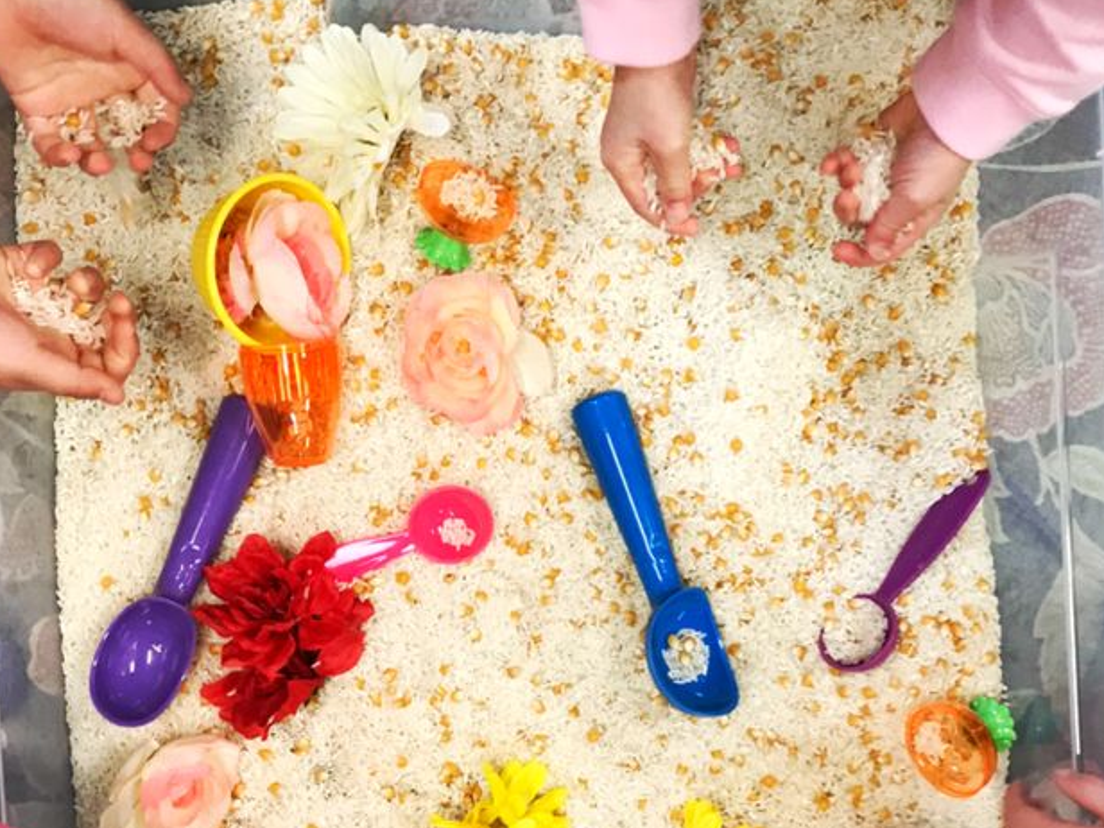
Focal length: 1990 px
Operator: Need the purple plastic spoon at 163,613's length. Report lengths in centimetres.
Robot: Approx. 17.3 centimetres.
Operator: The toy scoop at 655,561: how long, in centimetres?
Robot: Approx. 17.0 centimetres.
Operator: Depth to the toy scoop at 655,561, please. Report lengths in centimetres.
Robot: Approx. 99.9 centimetres.
